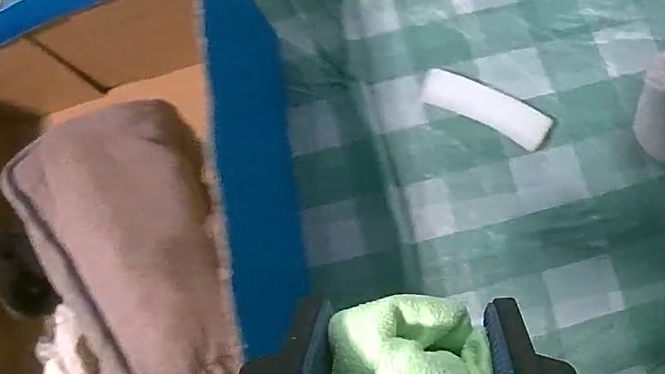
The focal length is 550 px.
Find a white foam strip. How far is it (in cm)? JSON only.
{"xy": [488, 114], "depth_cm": 27.7}
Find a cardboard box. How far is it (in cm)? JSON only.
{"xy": [245, 148], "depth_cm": 21.4}
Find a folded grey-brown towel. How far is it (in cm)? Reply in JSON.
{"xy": [119, 220], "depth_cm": 23.9}
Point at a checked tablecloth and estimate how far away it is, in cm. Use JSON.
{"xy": [586, 247], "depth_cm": 26.4}
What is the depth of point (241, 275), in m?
0.176
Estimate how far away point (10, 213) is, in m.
0.311
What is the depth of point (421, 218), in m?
0.278
